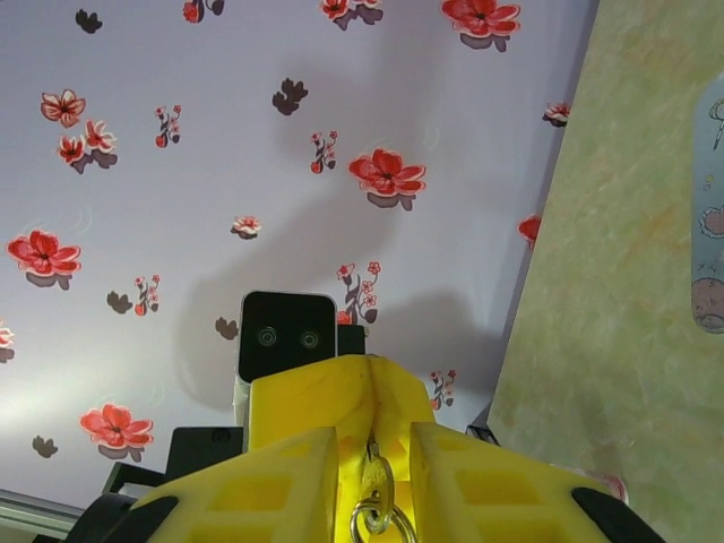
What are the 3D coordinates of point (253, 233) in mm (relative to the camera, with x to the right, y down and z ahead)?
(-173, -60, 686)

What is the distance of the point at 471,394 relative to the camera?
2.262 feet

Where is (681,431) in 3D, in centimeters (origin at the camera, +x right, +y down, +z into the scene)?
(20.0, 10.1, 27.6)

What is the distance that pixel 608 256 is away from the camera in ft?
1.345

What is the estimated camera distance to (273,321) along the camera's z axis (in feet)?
0.628

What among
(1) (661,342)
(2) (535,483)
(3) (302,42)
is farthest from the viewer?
(3) (302,42)

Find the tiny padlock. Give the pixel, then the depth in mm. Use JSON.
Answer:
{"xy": [375, 489], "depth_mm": 97}

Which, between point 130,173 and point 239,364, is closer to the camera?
point 239,364

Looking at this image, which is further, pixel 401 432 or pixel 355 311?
pixel 355 311

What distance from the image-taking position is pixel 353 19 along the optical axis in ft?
2.181

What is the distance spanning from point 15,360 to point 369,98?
697mm

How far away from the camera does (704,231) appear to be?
196 millimetres

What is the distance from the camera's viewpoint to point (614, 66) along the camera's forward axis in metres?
0.490

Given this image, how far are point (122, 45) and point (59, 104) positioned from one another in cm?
13.6

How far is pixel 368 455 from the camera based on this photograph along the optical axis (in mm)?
95

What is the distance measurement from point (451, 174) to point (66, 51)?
62.9 cm

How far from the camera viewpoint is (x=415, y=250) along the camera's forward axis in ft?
2.238

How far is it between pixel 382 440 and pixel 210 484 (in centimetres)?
4.0
